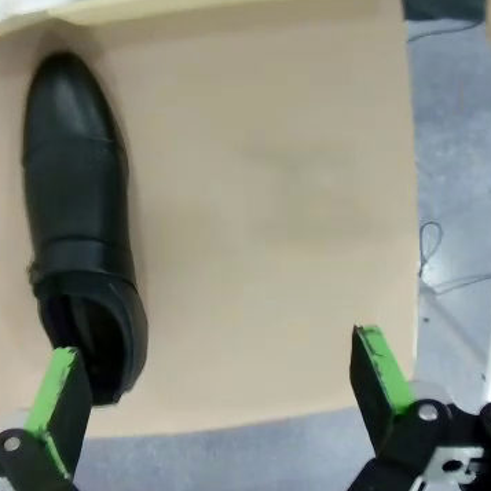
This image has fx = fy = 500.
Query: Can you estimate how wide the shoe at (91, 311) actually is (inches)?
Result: 2.8
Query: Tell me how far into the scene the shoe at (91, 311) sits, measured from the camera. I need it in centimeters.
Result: 34.8
